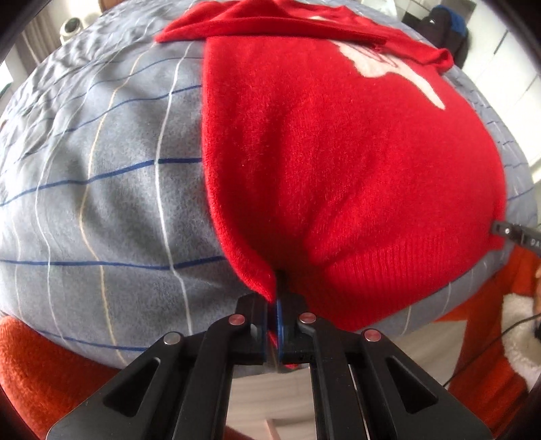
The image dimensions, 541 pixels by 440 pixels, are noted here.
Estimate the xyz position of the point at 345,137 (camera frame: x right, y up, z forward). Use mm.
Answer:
(41, 46, 99)

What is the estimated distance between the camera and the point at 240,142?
93 millimetres

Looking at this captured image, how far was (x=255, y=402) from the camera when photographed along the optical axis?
48.9cm

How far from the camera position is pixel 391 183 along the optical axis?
0.100m

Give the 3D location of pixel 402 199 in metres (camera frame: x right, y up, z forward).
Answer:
(0.075, 0.013, 0.100)

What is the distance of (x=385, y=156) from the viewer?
0.334 feet

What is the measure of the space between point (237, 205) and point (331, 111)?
0.236 feet

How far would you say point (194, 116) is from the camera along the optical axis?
9.8 centimetres

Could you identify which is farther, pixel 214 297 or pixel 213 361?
pixel 214 297

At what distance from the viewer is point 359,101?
4.03 inches

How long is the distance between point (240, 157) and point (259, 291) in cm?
6.1

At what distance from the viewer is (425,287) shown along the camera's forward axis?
10.5cm

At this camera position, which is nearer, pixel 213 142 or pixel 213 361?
pixel 213 361

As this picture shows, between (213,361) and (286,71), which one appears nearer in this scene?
(213,361)

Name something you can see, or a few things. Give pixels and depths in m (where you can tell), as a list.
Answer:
- grey-blue cover (101, 176)
- dark bag (449, 30)
- small red knit sweater (338, 162): 0.098 m

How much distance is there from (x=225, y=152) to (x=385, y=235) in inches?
3.59

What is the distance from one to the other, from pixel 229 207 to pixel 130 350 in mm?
99

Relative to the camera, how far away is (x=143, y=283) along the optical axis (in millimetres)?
87
